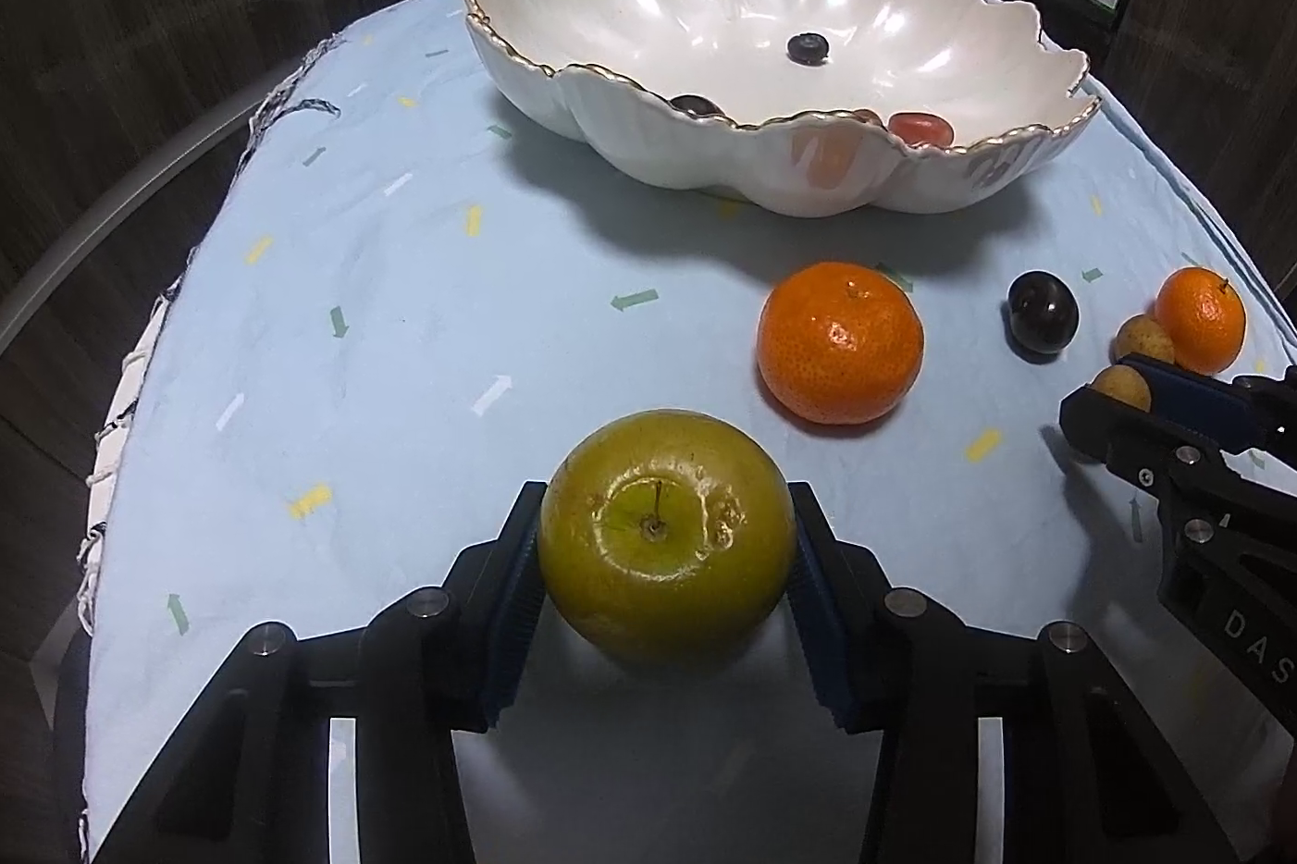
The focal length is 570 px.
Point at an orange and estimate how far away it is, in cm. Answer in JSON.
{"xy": [838, 345], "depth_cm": 13.1}
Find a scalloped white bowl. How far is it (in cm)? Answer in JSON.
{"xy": [591, 32], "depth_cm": 26.3}
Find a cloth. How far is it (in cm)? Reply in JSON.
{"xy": [417, 303], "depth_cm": 17.5}
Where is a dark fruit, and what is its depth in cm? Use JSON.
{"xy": [1039, 303], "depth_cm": 15.4}
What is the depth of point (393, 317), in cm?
17.1
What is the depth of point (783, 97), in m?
0.245
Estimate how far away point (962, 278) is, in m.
0.185
